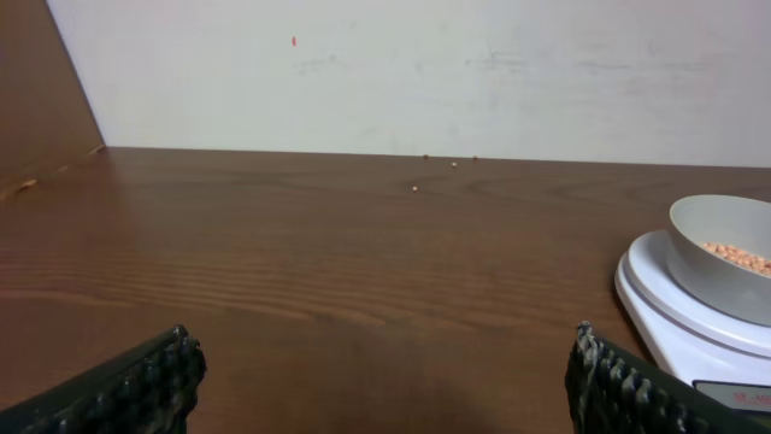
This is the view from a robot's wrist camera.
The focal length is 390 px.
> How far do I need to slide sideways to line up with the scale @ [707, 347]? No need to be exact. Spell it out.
Right: twenty-two centimetres.
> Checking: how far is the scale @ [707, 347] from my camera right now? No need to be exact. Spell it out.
Twenty-seven centimetres.
